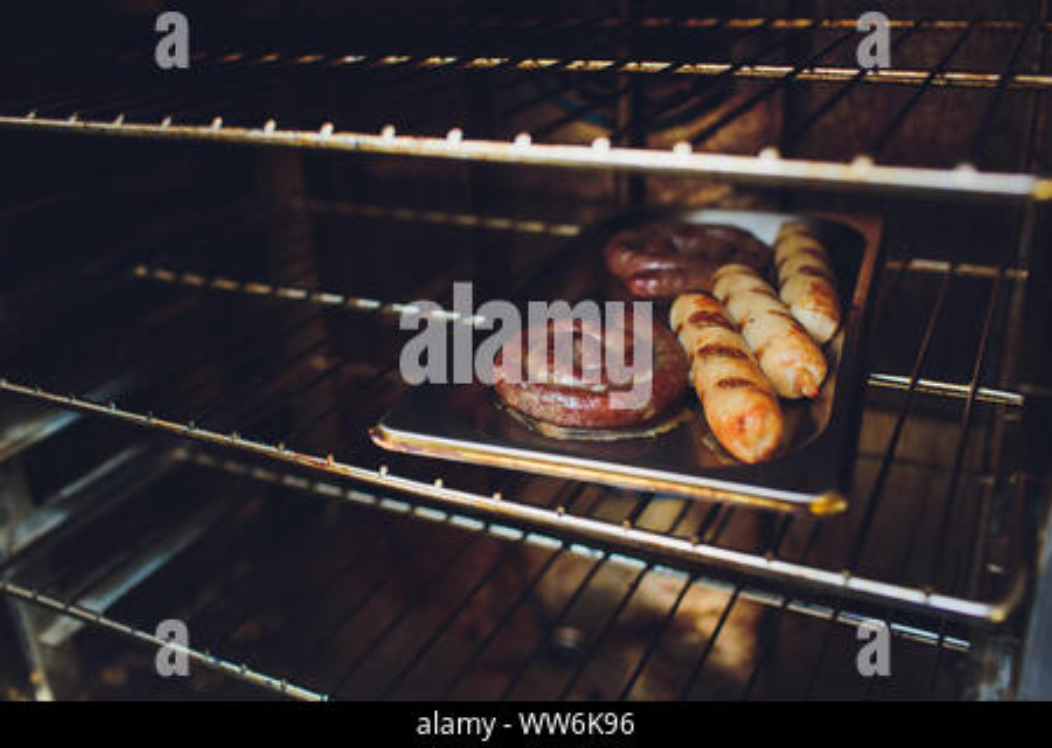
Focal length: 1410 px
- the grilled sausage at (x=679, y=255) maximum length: 5.0 inches
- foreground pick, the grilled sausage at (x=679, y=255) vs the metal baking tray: The metal baking tray
